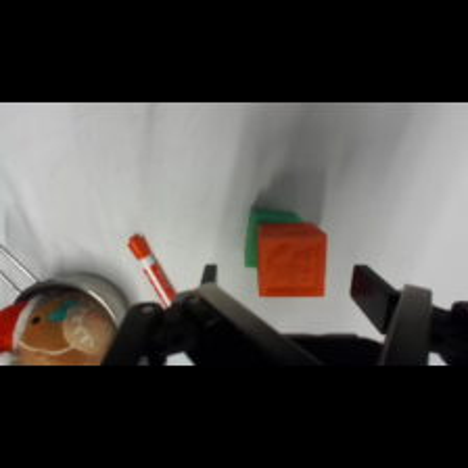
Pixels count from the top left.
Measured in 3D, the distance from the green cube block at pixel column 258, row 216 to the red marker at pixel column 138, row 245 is 5.9 inches.
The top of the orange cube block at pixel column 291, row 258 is 4.1 inches above the table.
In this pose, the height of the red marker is 0.6 inches.
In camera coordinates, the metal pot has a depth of 11.8 inches.
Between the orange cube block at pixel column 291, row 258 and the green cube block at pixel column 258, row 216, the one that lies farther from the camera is the green cube block.
